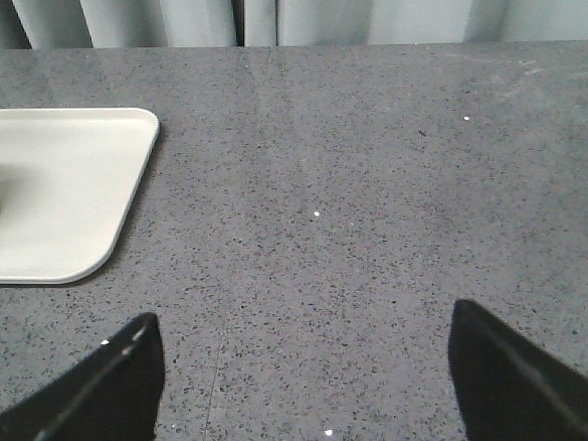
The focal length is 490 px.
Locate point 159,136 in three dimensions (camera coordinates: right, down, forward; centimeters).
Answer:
(-13.8, -8.6, 51.0)

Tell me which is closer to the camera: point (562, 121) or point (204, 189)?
point (204, 189)

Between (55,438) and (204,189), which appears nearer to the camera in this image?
(55,438)

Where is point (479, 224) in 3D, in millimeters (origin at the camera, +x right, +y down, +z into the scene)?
(150, 3, 394)

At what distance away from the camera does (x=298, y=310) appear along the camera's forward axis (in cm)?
34.8

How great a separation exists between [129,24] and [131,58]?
5.2 centimetres

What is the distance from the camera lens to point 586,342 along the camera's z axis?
31.5 cm

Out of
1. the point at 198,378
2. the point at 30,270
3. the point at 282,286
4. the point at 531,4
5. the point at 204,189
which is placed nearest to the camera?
the point at 198,378

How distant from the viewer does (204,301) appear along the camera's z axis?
35.9 cm

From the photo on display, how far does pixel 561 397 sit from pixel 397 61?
567 mm

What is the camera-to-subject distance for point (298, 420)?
0.967 feet

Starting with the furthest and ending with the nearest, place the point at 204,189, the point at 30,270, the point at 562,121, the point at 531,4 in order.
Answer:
the point at 531,4
the point at 562,121
the point at 204,189
the point at 30,270

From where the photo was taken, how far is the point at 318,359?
12.63 inches

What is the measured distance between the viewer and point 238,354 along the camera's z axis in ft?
1.07

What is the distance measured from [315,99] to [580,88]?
0.29 meters

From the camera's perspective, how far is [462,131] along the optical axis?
0.48m

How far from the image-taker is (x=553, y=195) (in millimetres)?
412

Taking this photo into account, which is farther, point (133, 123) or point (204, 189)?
point (133, 123)

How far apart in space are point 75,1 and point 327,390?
0.60 metres

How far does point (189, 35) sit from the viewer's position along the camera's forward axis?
0.65 m

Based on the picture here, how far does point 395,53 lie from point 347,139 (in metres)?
0.19

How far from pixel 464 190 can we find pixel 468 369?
343 millimetres

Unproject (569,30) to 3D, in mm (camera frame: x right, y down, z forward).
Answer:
(347, -239, 611)
